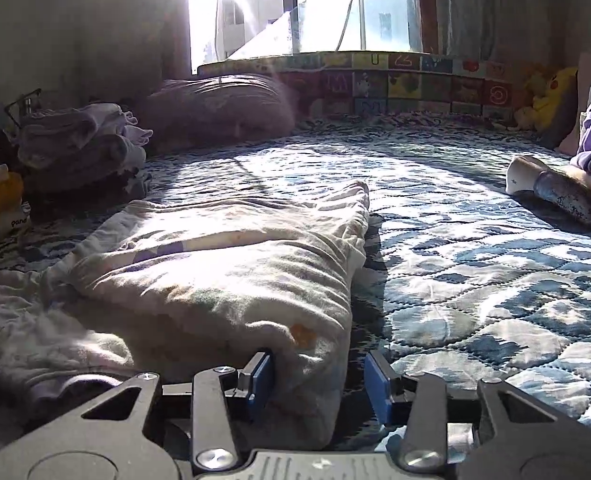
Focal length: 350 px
Input: So how far is the surface at (178, 136) from the surface at (417, 437)? Roughly is fine.
Output: 140 cm
Input: Of the surface at (283, 388) and the surface at (108, 60), which one is farther from the camera?
Output: The surface at (108, 60)
Input: Would the surface at (178, 136) be more than 220 cm from the camera in this shot? True or false?
Output: False
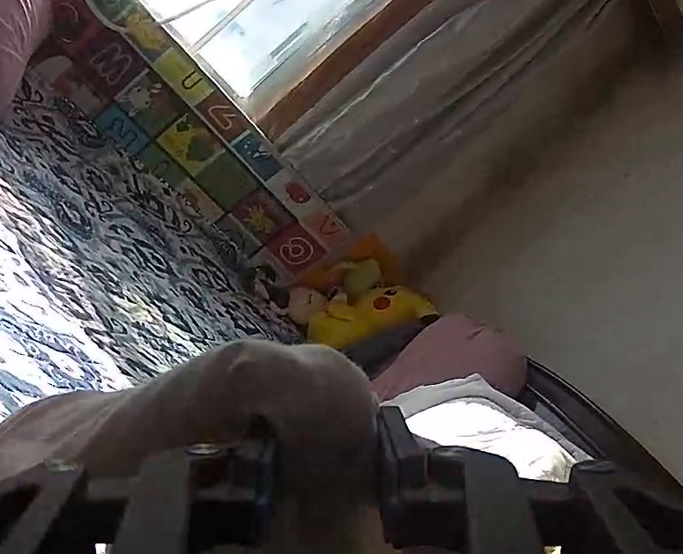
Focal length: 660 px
Input: So how far is the surface at (363, 115) from the surface at (253, 417)? Roughly is fine.
Output: 191 cm
Input: Of the surface at (363, 115) and the surface at (490, 510), which one is farther from the camera?
Output: The surface at (363, 115)
Input: Would the surface at (35, 16) be more than 60 cm from the camera in this shot? True or false?
Output: True
